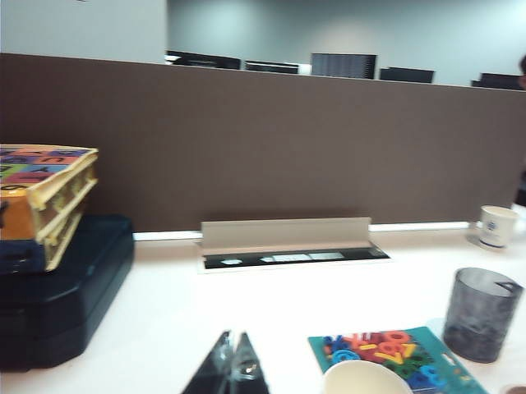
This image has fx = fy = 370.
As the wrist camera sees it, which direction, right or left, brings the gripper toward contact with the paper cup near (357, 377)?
right

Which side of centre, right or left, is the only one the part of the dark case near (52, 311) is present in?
left

